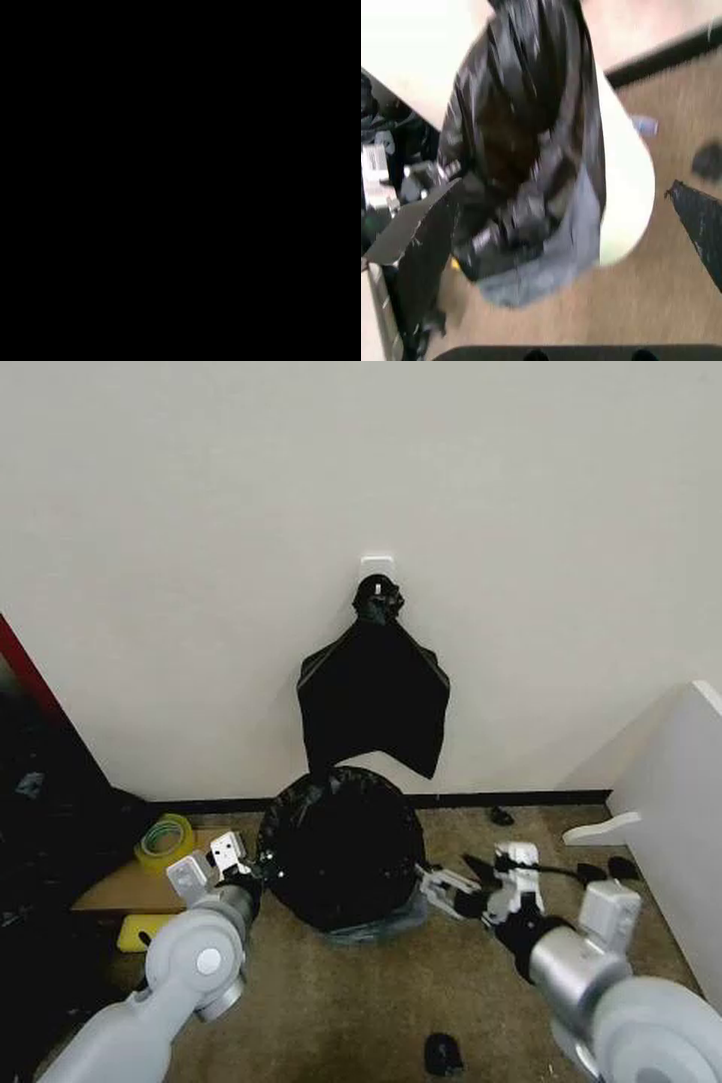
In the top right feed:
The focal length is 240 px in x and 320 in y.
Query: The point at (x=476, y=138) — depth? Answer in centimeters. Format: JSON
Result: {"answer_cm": 34.4}
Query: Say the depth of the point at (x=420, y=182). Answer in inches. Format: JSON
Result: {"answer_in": 11.6}
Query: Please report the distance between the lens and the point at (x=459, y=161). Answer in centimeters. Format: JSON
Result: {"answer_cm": 35.2}
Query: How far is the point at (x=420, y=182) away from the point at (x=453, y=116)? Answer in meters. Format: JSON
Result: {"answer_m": 0.092}
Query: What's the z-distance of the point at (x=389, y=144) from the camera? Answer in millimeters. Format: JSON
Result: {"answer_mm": 784}
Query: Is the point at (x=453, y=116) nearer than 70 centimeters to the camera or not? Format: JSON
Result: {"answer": true}
